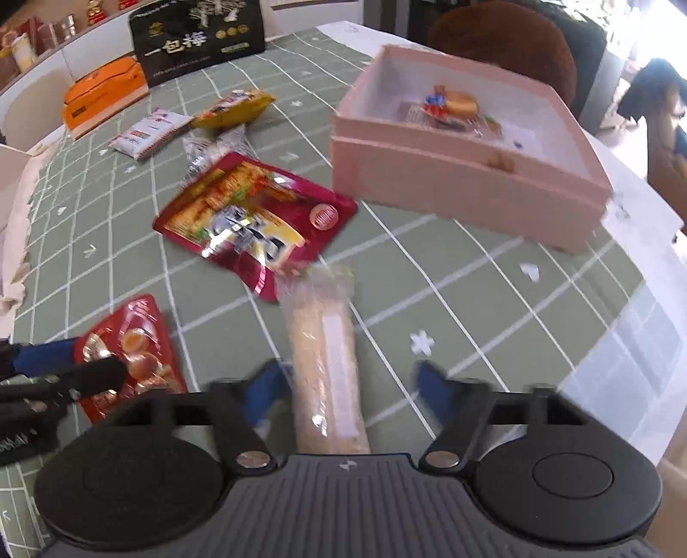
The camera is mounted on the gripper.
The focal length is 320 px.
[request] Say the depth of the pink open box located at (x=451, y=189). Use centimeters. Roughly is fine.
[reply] It's roughly 19 centimeters from the lens.
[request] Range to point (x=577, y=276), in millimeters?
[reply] Roughly 194 millimeters from the viewpoint.
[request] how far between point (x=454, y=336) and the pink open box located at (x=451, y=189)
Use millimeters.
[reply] It comes to 95 millimeters.
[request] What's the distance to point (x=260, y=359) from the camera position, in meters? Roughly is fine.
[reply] The camera is 0.17 meters from point (x=260, y=359).
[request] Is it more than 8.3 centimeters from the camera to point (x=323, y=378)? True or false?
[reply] true
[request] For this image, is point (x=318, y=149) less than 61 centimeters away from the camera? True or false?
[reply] true
